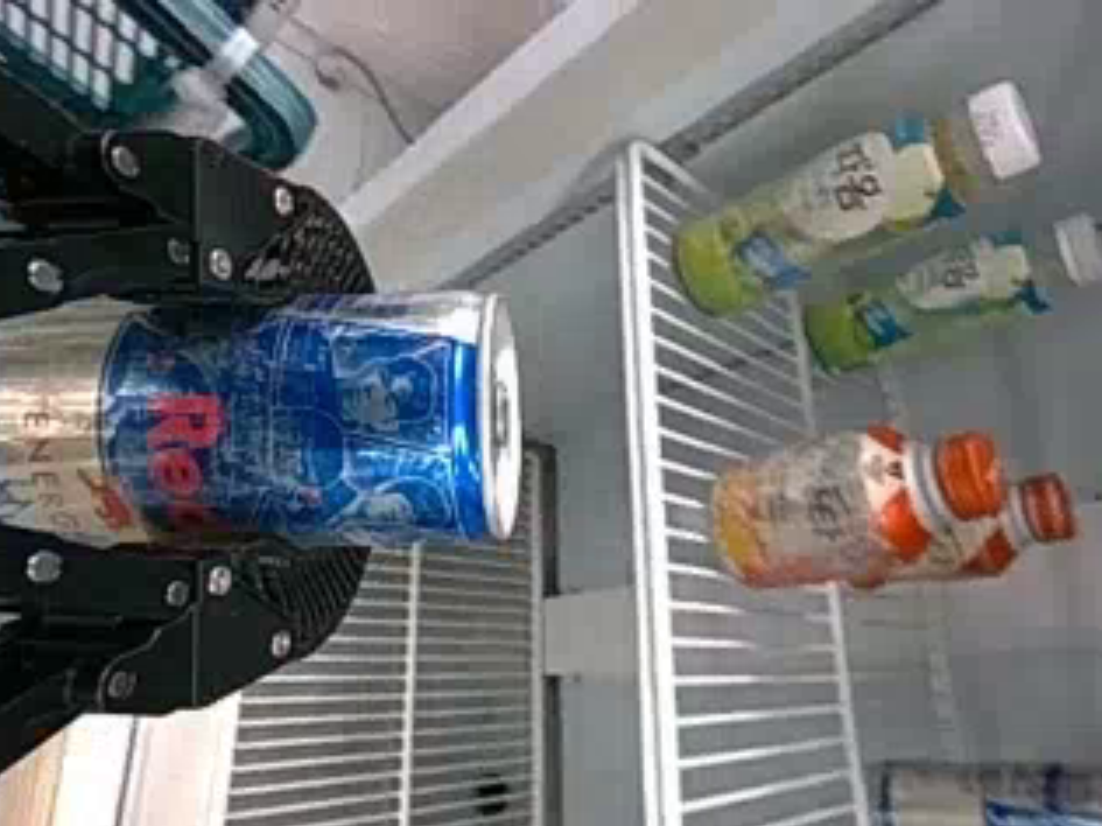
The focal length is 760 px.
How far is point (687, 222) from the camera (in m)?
0.43
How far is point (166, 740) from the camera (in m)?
0.57
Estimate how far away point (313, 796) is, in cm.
67.6
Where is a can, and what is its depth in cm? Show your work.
Position in the image: (306, 421)
Endpoints: (253, 313), (253, 533)
Span in pixels = 533 - 313 = 220 px
Physical span: about 4.3 cm
Distance from the camera = focal length * physical span / span in pixels = 760 * 4.3 / 220 = 14.9 cm
